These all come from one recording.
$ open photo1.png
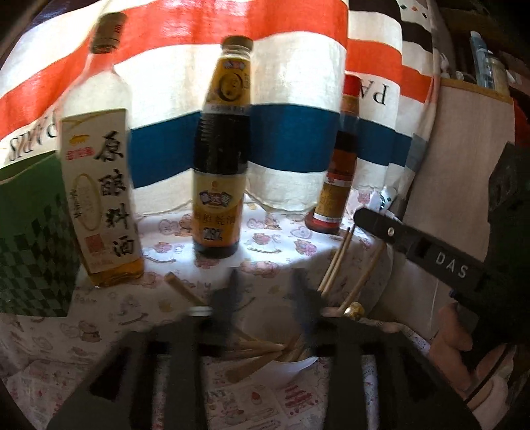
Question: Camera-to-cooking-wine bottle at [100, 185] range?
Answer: 120 mm

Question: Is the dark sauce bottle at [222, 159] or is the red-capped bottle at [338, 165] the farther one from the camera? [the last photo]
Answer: The red-capped bottle

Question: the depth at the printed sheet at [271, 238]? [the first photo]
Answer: 285 mm

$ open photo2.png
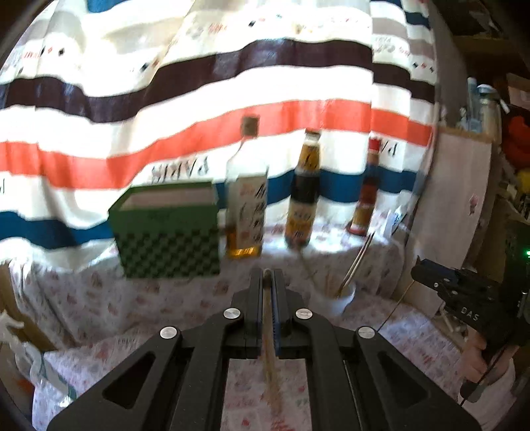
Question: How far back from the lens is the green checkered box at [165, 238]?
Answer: 280 mm

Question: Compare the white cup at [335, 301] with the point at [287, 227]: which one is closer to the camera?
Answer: The white cup at [335, 301]

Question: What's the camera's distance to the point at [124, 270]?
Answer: 280 mm

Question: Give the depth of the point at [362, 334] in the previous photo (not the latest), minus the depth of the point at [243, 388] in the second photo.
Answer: -195 mm

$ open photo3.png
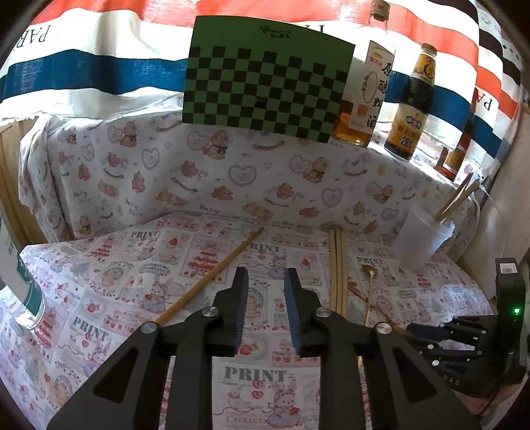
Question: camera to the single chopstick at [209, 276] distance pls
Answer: 216 mm

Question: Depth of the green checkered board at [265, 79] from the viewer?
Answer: 174 mm

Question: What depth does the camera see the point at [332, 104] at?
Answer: 192 mm

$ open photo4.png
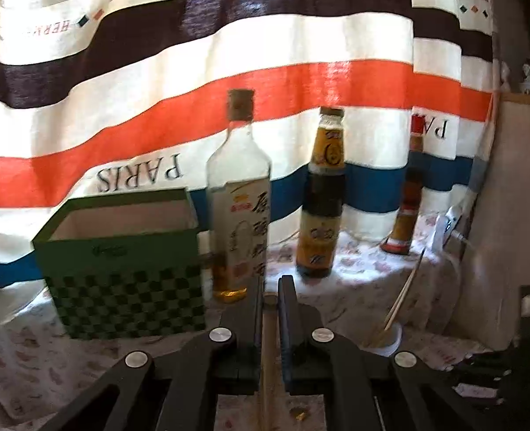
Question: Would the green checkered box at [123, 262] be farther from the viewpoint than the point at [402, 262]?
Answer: No

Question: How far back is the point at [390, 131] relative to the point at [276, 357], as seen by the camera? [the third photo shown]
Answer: 139 mm

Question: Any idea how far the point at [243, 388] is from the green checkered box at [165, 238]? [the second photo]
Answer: 282 mm

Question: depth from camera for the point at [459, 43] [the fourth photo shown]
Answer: 312 mm

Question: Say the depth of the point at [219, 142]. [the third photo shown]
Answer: 233 mm

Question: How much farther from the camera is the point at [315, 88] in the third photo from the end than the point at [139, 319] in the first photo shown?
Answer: 151 mm

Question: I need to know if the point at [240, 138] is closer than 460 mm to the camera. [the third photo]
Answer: Yes

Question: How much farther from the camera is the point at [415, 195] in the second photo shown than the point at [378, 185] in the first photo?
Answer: 134 mm

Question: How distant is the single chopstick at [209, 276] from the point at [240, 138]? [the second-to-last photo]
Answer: 165 mm

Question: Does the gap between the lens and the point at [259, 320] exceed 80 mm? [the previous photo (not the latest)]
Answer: Yes

